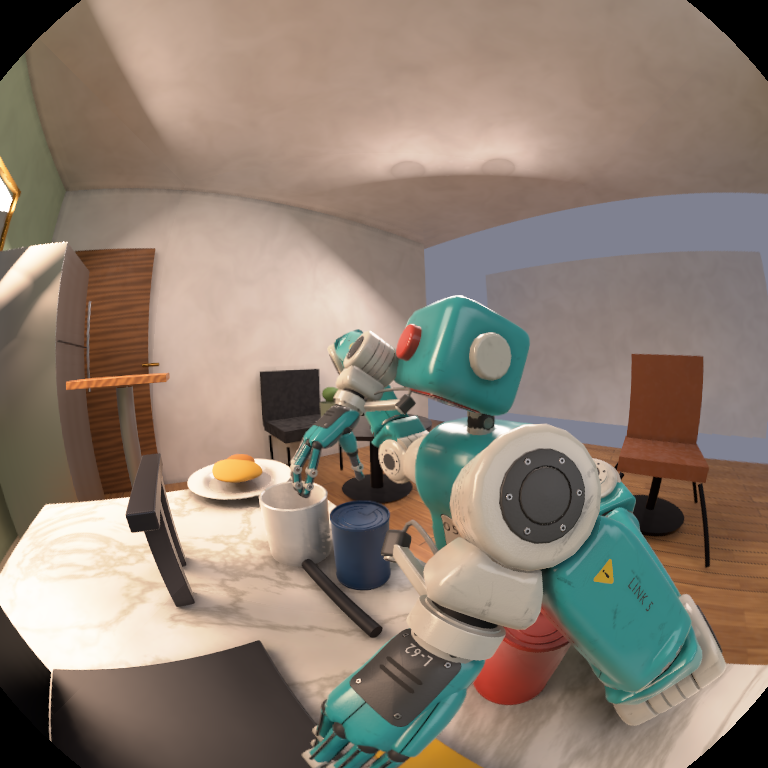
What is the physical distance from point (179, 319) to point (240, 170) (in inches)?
54.80

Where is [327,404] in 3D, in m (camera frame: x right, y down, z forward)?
(-0.432, 0.157, 2.220)

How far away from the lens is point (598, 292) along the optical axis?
12.159ft

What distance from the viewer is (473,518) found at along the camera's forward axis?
9.3 centimetres

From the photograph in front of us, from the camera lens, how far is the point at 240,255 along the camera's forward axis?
2.361m

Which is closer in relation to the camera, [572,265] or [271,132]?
[271,132]

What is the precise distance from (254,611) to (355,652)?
0.119m

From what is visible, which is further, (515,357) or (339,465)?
(339,465)

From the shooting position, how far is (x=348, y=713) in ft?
0.217

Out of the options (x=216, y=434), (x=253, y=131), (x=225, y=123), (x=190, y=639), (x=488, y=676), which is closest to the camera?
(x=488, y=676)

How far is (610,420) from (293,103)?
17.817 feet

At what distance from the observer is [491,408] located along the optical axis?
0.974 feet

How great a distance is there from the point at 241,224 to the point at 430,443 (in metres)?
2.894

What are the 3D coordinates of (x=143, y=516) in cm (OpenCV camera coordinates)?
(-19.0, 10.5, 16.1)

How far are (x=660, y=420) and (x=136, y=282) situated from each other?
404.9 cm

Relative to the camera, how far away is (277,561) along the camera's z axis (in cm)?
32.4

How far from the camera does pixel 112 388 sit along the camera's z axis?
5.424ft

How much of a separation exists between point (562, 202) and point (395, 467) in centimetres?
332.8

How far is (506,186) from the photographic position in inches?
87.41

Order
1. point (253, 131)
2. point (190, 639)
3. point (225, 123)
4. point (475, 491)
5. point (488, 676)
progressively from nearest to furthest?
point (475, 491), point (488, 676), point (190, 639), point (225, 123), point (253, 131)

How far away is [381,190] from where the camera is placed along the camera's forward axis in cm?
245.8

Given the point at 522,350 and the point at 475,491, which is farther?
the point at 522,350

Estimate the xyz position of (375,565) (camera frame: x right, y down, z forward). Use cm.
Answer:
(-0.9, 19.9, 28.2)
